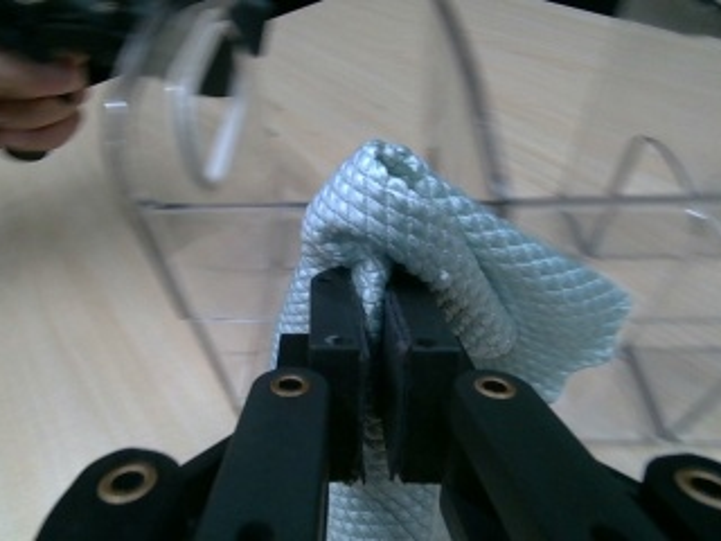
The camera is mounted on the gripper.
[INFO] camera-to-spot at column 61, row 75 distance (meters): 0.188
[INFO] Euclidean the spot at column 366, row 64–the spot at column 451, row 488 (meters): 0.423
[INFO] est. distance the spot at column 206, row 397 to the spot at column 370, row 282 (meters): 0.149
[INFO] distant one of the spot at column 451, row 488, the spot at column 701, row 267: spot at column 701, row 267
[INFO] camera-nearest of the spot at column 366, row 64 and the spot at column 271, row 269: spot at column 271, row 269
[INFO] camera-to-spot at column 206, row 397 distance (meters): 0.212
